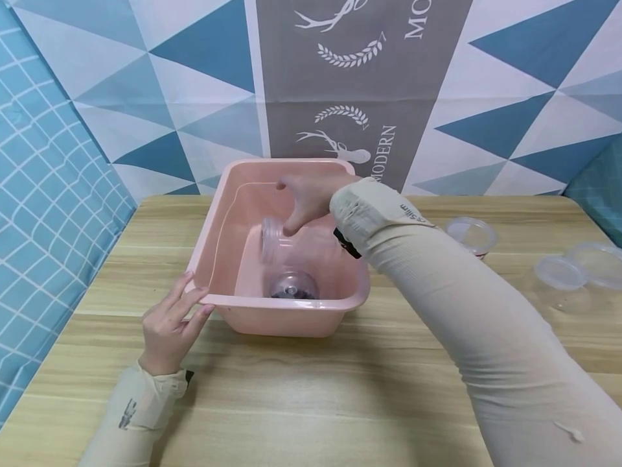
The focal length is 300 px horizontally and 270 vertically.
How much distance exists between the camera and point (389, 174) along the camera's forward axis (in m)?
0.681

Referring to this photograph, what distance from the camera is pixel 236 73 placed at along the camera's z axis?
50.1 centimetres

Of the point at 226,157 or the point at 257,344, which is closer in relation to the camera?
the point at 257,344

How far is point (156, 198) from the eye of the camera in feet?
2.394

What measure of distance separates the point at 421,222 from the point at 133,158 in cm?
64.9

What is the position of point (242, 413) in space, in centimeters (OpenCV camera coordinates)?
(-9.5, 27.6, 40.8)

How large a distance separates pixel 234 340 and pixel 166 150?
18.65 inches

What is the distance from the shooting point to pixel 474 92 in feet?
1.775

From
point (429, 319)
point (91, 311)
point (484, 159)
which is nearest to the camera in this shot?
point (429, 319)

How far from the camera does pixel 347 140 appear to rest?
0.612m

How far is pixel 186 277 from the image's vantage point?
13.83 inches

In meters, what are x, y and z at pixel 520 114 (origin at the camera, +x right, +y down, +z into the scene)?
(0.371, -0.236, 0.580)

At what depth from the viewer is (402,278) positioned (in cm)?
25.1

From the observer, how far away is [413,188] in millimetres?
723

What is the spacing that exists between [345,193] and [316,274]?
322 millimetres

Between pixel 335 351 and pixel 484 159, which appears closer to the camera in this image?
pixel 335 351

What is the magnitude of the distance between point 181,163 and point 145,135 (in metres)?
0.098

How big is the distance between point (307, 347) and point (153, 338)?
0.243 meters

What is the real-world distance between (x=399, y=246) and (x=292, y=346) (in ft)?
1.009

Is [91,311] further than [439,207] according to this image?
No

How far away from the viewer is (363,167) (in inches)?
26.16

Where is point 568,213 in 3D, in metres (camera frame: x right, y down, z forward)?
(0.541, -0.047, 0.699)

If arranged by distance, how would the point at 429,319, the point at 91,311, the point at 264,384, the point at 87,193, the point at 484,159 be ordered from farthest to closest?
the point at 484,159, the point at 87,193, the point at 91,311, the point at 264,384, the point at 429,319
